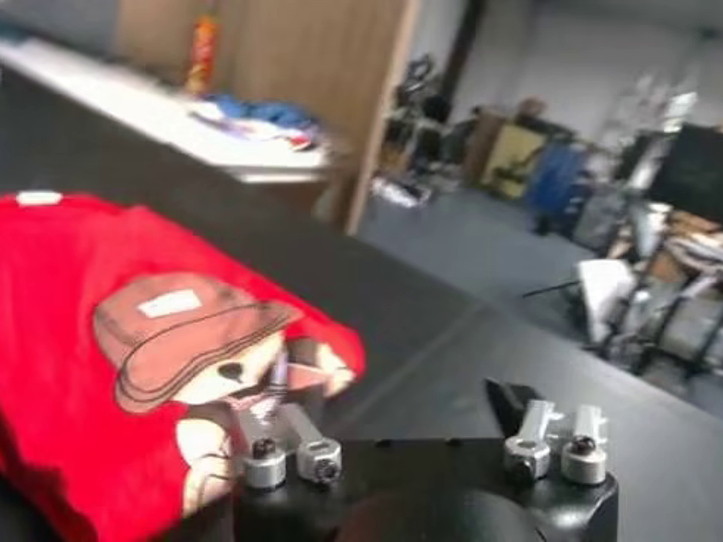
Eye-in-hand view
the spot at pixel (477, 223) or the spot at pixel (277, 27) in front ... The spot at pixel (277, 27)
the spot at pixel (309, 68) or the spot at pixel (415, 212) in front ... The spot at pixel (309, 68)
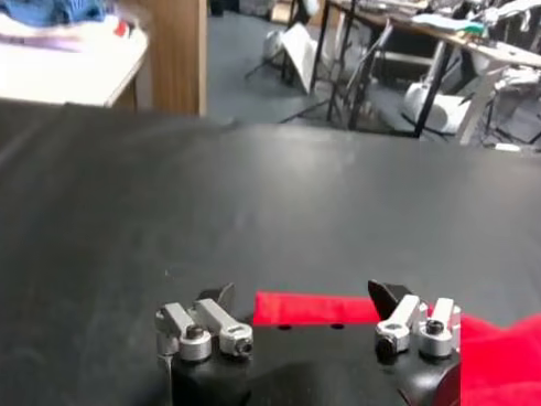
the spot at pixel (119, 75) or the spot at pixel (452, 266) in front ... The spot at pixel (452, 266)
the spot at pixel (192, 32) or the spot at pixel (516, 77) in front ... The spot at pixel (192, 32)
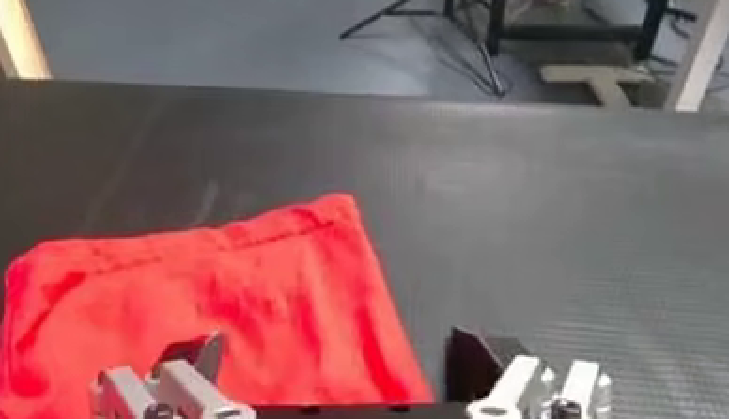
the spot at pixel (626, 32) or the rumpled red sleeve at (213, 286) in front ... The rumpled red sleeve at (213, 286)
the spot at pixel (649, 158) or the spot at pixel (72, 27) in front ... The spot at pixel (649, 158)
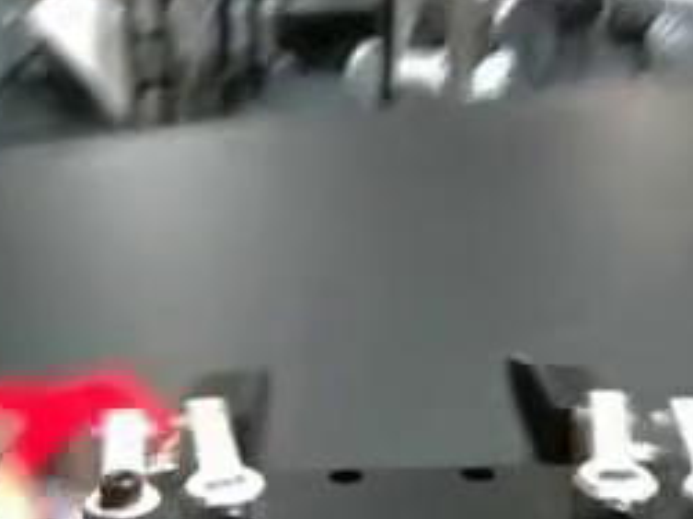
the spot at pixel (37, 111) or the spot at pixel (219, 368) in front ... The spot at pixel (219, 368)
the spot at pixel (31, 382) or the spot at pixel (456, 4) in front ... The spot at pixel (31, 382)
